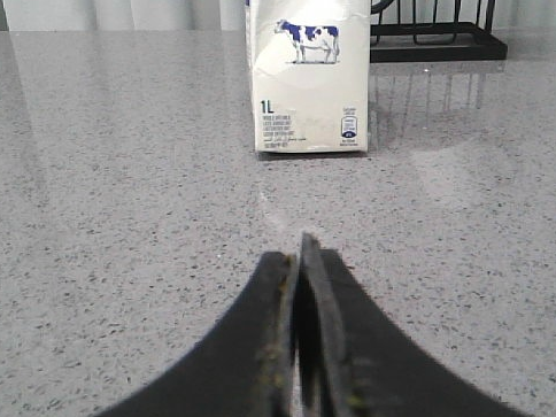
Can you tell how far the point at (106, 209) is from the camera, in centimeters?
32.1
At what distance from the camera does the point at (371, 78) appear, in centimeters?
52.8
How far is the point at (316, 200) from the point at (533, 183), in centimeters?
13.0
